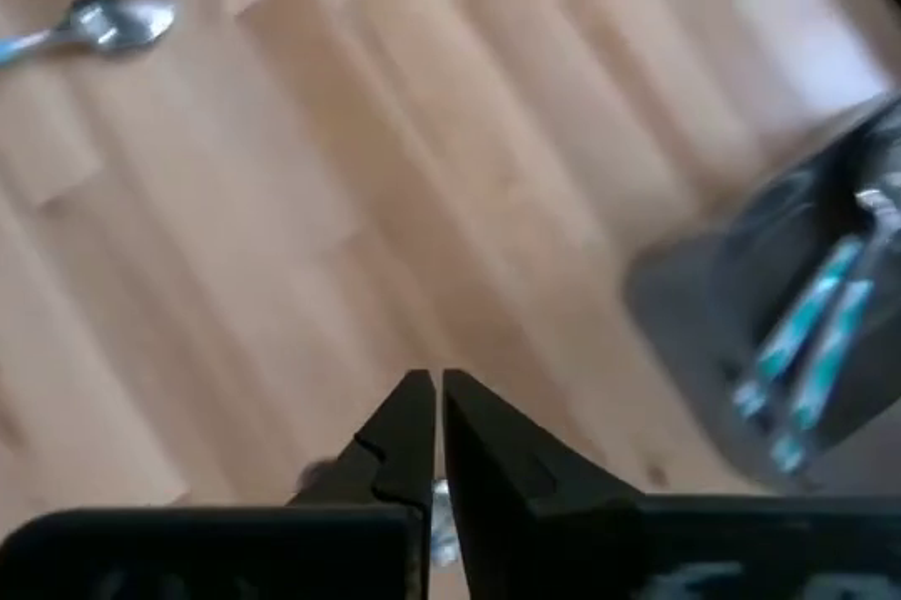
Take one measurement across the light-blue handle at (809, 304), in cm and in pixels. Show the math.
Real size ≈ 9.7 cm
Endpoints: (739, 410), (855, 236)
Size in the image = √((855 - 739)² + (410 - 236)²) = 209 px
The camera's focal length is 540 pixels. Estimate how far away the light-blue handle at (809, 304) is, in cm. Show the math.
Distance from the camera = focal length × real size / size in the image = 540 × 9.7 / 209 = 25.1 cm
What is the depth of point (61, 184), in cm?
24.4
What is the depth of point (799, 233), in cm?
25.4
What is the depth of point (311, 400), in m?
0.241
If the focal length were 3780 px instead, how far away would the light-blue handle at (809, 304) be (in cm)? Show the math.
Distance from the camera = focal length × real size / size in the image = 3780 × 9.7 / 209 = 175.4 cm
